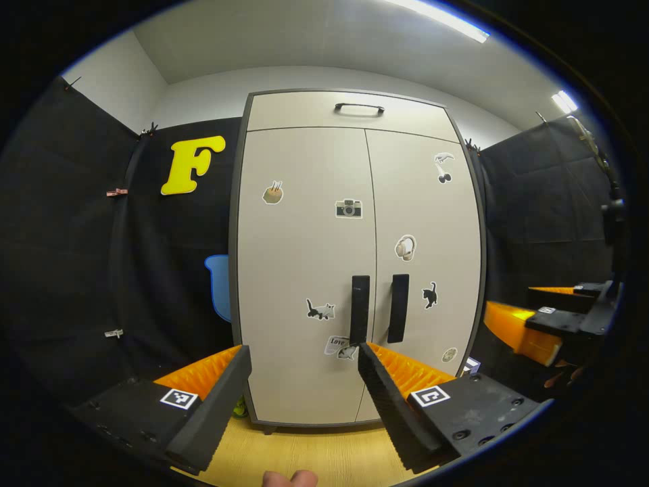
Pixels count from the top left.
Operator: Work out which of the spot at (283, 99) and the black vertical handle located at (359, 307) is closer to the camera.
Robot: The black vertical handle located at (359, 307).
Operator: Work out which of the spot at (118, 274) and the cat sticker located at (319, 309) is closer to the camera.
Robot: The cat sticker located at (319, 309).
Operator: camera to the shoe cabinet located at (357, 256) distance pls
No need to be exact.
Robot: Approx. 39 centimeters.
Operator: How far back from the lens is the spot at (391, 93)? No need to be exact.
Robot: Approx. 43 centimeters.
